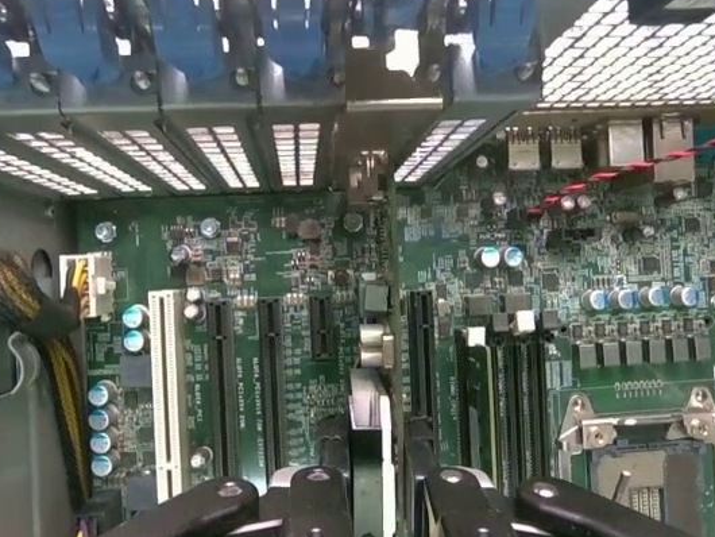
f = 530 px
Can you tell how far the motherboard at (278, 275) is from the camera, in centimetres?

22 centimetres.

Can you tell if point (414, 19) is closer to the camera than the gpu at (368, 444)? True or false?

True.

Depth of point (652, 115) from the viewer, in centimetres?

20 centimetres.

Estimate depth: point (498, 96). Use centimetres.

12 centimetres.

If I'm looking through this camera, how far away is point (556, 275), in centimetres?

23 centimetres.

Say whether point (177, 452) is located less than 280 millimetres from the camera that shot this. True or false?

True.

